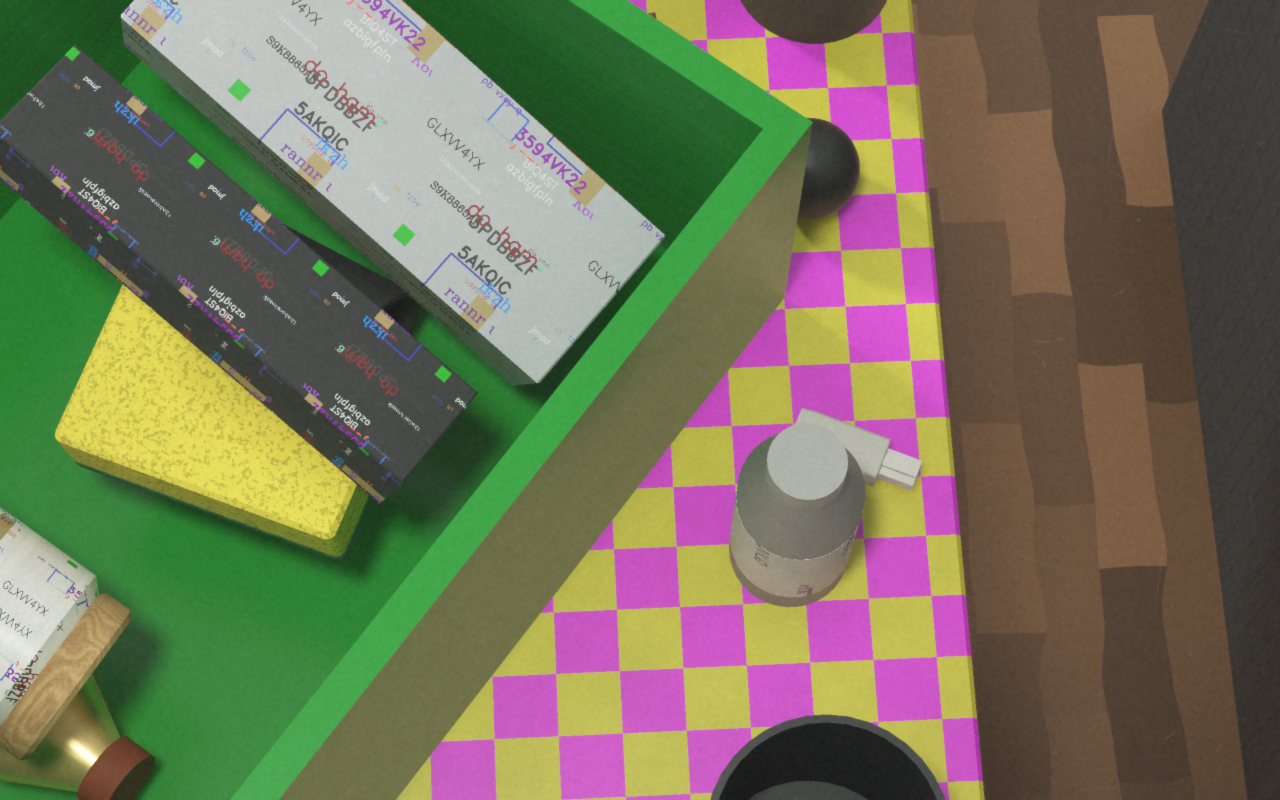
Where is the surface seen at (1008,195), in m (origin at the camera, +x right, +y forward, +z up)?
(0.254, 1.927, 0.141)

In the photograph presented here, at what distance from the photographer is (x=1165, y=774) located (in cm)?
179.0

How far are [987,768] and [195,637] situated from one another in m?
0.793

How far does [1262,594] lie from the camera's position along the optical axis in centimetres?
172.3

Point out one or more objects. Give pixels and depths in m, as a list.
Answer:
- bottle (796, 516): 1.045 m

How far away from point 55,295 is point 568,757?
11.50 inches

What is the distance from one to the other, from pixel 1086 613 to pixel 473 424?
0.774m

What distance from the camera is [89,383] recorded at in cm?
104.8

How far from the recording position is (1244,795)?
5.858ft

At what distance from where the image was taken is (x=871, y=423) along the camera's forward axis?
1158 mm

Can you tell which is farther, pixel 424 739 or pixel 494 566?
pixel 424 739

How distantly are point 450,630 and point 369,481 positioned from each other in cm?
6.3

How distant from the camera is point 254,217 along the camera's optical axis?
1005 mm

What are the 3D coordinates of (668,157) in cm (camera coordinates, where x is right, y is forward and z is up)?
(1.1, 109.6, 9.5)

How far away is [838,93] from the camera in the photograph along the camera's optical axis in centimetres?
121.0

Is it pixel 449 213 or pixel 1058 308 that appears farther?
pixel 1058 308

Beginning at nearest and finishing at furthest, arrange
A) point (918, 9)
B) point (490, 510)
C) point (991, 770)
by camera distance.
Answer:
point (490, 510)
point (991, 770)
point (918, 9)

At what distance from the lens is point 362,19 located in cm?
103.4
